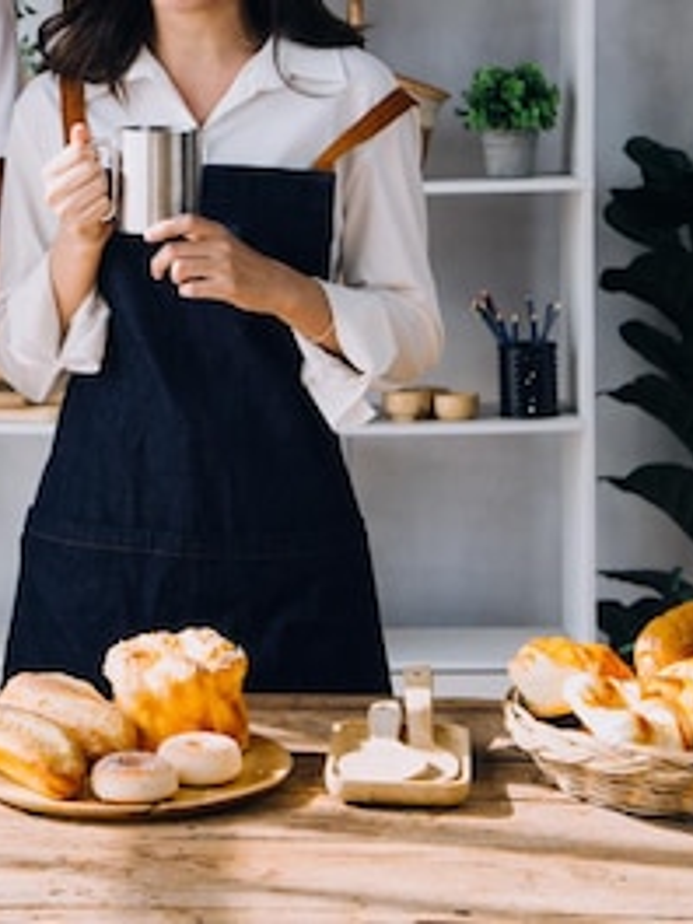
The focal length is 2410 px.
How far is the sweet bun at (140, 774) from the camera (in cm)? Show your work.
Edges: (88, 777), (179, 777)
Actual span ~ 7.2 cm
Apparent span = 179 - 88 = 91 px
Depth = focal length * actual span / apparent span = 2410 * 7.2 / 91 = 190.7 cm
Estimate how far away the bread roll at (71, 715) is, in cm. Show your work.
Edges: (17, 674), (131, 750)
Actual span ~ 11.6 cm
Apparent span = sqrt((131 - 17)**2 + (750 - 674)**2) = 137 px
Depth = focal length * actual span / apparent span = 2410 * 11.6 / 137 = 204.1 cm
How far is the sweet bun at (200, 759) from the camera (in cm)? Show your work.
Edges: (157, 755), (244, 755)
Actual span ~ 7.1 cm
Apparent span = 244 - 157 = 87 px
Depth = focal length * actual span / apparent span = 2410 * 7.1 / 87 = 196.7 cm
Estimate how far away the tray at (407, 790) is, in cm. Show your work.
Edges: (323, 770), (473, 773)
Actual span ~ 12.1 cm
Apparent span = sqrt((473 - 323)**2 + (773 - 770)**2) = 150 px
Depth = focal length * actual span / apparent span = 2410 * 12.1 / 150 = 194.4 cm
